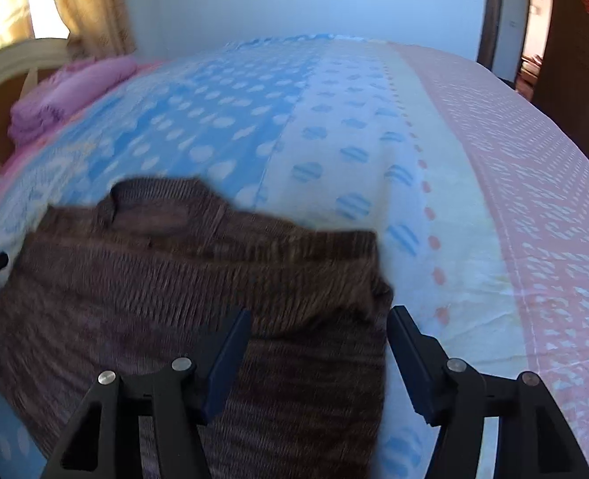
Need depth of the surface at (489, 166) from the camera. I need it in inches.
9.9in
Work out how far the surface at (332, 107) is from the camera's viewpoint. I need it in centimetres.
35.1cm
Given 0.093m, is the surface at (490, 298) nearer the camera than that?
no
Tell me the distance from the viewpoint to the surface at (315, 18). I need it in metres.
1.453m
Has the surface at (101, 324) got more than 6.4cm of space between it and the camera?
yes
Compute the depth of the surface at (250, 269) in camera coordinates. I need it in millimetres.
173mm
